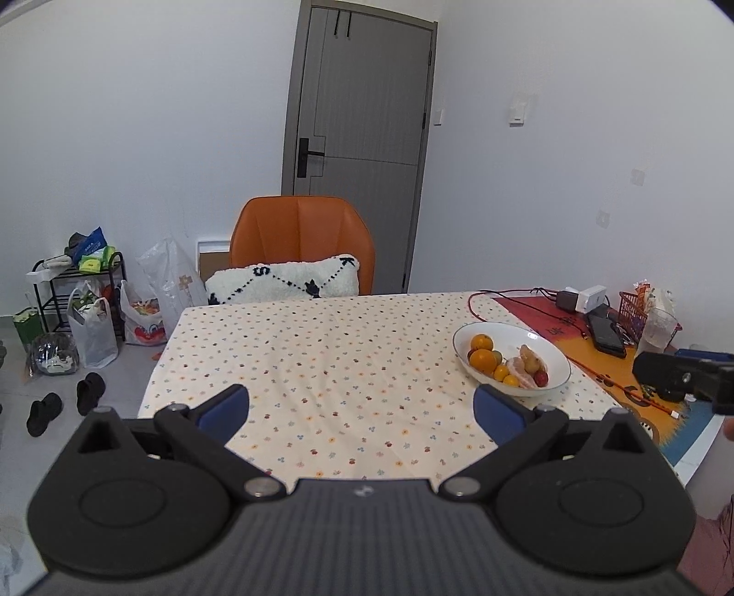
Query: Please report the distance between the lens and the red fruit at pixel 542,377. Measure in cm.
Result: 47.1 cm
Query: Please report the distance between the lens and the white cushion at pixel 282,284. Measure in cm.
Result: 95.7 cm
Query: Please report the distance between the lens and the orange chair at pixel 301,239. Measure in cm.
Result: 110.6 cm
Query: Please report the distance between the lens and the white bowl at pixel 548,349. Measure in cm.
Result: 53.6 cm
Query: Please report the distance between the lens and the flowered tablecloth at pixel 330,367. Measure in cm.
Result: 49.9 cm
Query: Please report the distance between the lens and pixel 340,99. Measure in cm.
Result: 171.6 cm
